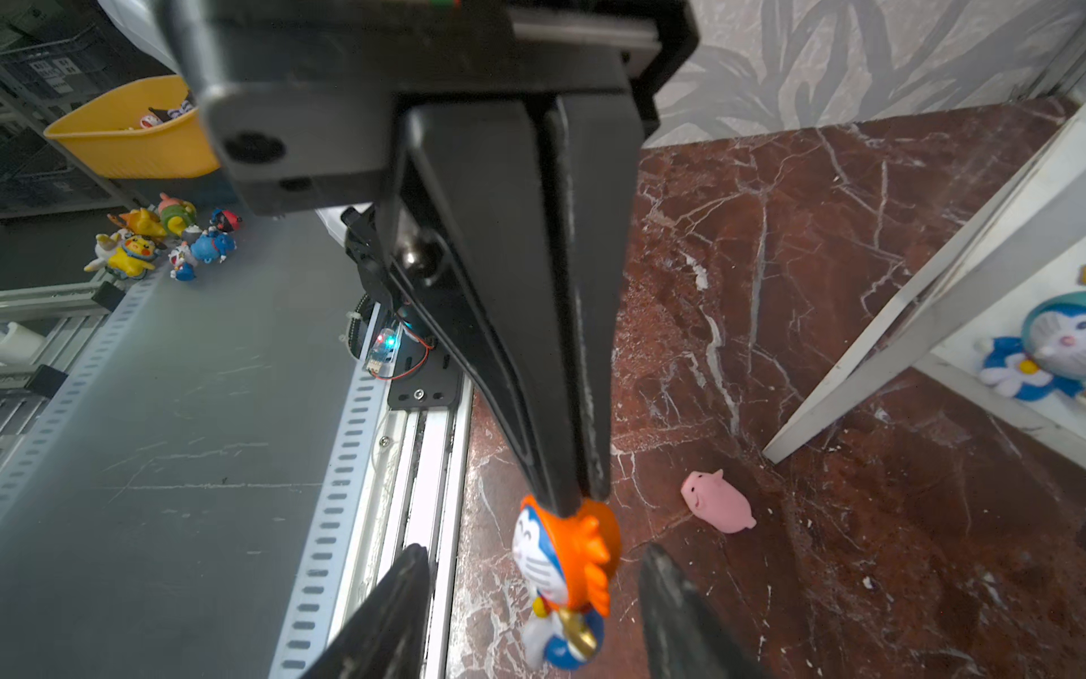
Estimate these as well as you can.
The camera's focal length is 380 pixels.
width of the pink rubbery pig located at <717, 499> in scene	33 mm
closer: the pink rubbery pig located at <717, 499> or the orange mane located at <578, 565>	The orange mane
